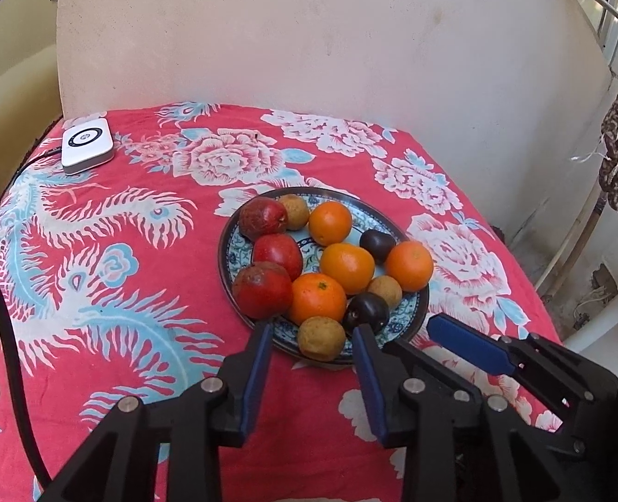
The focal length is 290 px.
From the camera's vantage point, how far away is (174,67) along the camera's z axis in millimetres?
272

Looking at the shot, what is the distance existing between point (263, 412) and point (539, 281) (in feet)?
2.668

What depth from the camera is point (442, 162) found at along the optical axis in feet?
1.735

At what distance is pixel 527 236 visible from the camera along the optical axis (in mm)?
863

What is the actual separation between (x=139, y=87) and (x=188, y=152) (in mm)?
153

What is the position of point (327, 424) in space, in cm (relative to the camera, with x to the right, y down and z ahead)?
(1.0, 9.2, 13.0)

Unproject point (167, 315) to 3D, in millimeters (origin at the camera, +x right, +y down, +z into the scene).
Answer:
(-82, 37, 147)

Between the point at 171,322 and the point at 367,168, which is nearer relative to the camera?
the point at 171,322

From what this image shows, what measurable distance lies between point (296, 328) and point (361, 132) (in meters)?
0.339

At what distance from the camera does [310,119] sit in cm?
37.2

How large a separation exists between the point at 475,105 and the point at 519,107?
6.10 inches

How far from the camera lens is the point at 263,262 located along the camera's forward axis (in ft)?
0.455

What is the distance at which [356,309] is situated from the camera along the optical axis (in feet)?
0.504

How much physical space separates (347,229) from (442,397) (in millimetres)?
145

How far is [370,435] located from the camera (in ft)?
0.427

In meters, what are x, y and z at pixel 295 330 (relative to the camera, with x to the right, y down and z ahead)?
(-0.008, 0.045, 0.156)

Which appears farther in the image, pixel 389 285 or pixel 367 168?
pixel 367 168

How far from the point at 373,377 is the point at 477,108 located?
22.36 inches

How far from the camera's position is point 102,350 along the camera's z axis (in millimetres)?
121

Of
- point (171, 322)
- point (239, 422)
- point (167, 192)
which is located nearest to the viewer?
point (239, 422)

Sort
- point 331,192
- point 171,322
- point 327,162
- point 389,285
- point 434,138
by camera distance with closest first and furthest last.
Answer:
1. point 171,322
2. point 389,285
3. point 331,192
4. point 327,162
5. point 434,138

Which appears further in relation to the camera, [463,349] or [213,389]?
[463,349]

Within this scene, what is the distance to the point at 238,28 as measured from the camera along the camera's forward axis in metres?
0.259
